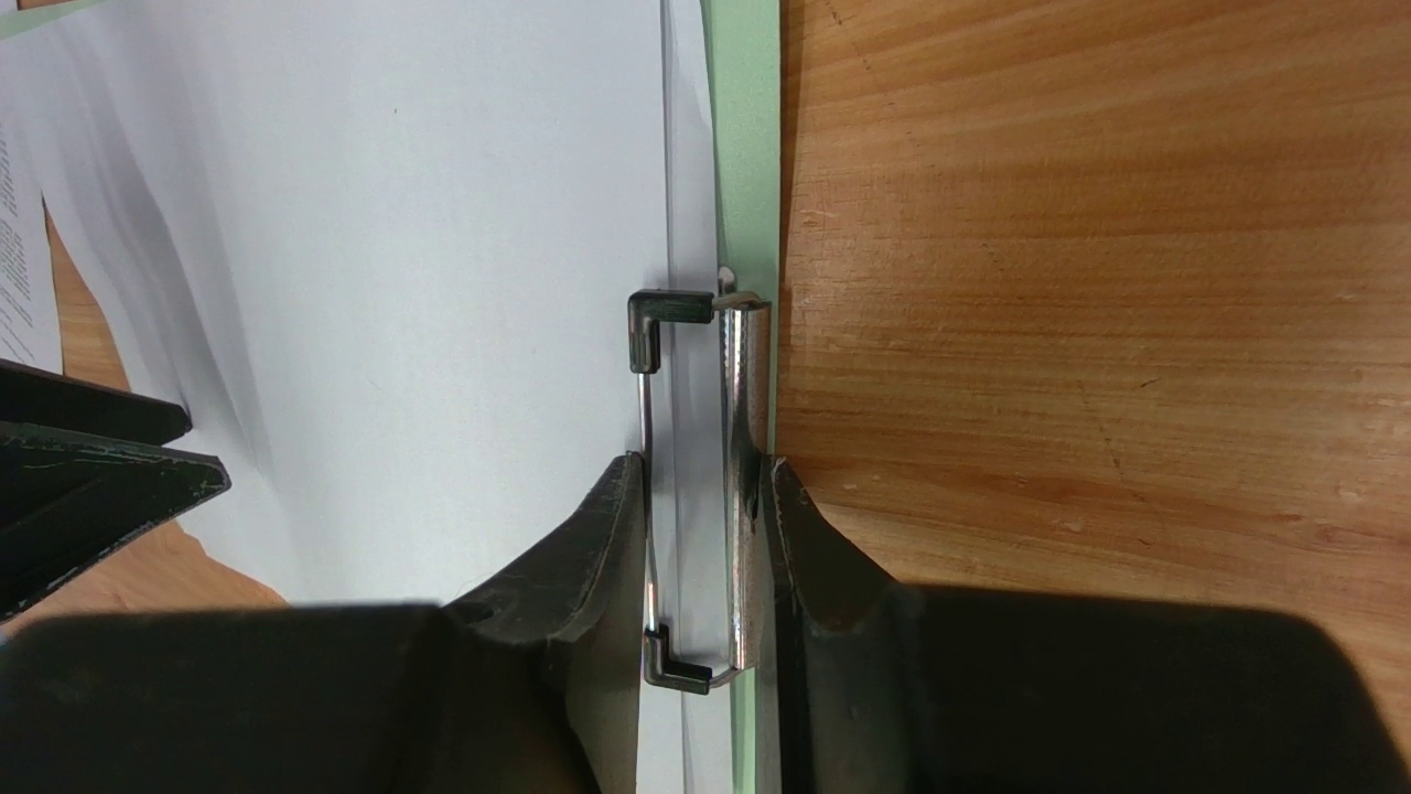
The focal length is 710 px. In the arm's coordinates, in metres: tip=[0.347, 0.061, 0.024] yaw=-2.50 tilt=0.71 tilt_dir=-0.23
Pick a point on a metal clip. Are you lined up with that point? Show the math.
Metal clip: at (740, 398)
Where the gripper would land if lowered straight down: (709, 463)
Gap right in the picture ≈ 0.009 m
Gap up in the picture ≈ 0.019 m
Picture right, in the arm's axes = (cos(yaw), sin(yaw)) = (cos(-2.50), sin(-2.50)) = (-0.801, -0.598)
Picture up, in the arm's axes = (-sin(yaw), cos(yaw)) = (0.598, -0.801)
Move = gap right · picture right + gap up · picture up = 0.009 · (-0.801, -0.598) + 0.019 · (0.598, -0.801) = (0.004, -0.021) m
New position = tip + move = (0.347, 0.061) + (0.004, -0.021) = (0.351, 0.040) m
Length of the move = √(0.004² + (-0.021)²) = 0.021 m
Lined up (within 0.02 m)? 0.021 ≥ 0.02, so no
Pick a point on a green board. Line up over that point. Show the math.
Green board: at (749, 165)
Where the gripper would land if lowered straight down: (709, 463)
Gap right in the picture ≈ 0.007 m
Gap up in the picture ≈ 0.062 m
Picture right, in the arm's axes = (cos(yaw), sin(yaw)) = (cos(-2.50), sin(-2.50)) = (-0.801, -0.598)
Picture up, in the arm's axes = (-sin(yaw), cos(yaw)) = (0.598, -0.801)
Move = gap right · picture right + gap up · picture up = 0.007 · (-0.801, -0.598) + 0.062 · (0.598, -0.801) = (0.031, -0.054) m
New position = tip + move = (0.347, 0.061) + (0.031, -0.054) = (0.378, 0.007) m
Length of the move = √(0.031² + (-0.054)²) = 0.062 m
Lined up already (within 0.02 m)? 0.062 ≥ 0.02, so no
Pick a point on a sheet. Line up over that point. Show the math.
Sheet: at (413, 249)
Where the gripper would land if lowered straight down: (709, 463)
Gap right in the picture ≈ -0.088 m
Gap up in the picture ≈ 0.041 m
Picture right, in the arm's axes = (cos(yaw), sin(yaw)) = (cos(-2.50), sin(-2.50)) = (-0.801, -0.598)
Picture up, in the arm's axes = (-sin(yaw), cos(yaw)) = (0.598, -0.801)
Move = gap right · picture right + gap up · picture up = -0.088 · (-0.801, -0.598) + 0.041 · (0.598, -0.801) = (0.095, 0.020) m
New position = tip + move = (0.347, 0.061) + (0.095, 0.020) = (0.442, 0.081) m
Length of the move = √(0.095² + 0.020²) = 0.097 m
Lined up already (within 0.02 m)? 0.097 ≥ 0.02, so no
